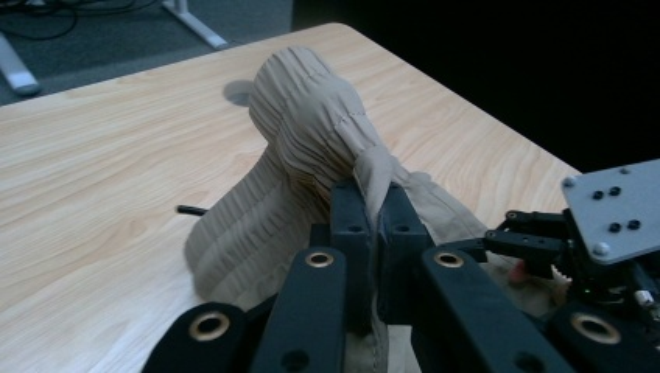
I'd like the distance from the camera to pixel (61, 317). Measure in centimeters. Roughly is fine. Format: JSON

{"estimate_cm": 20}

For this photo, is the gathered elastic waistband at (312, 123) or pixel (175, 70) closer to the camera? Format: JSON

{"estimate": "gathered elastic waistband at (312, 123)"}

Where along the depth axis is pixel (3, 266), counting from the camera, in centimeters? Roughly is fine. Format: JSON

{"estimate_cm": 21}

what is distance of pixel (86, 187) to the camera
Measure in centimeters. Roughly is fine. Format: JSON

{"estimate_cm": 26}

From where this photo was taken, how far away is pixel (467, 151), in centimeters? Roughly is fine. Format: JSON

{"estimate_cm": 39}

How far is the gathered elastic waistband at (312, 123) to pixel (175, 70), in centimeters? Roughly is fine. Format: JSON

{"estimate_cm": 33}

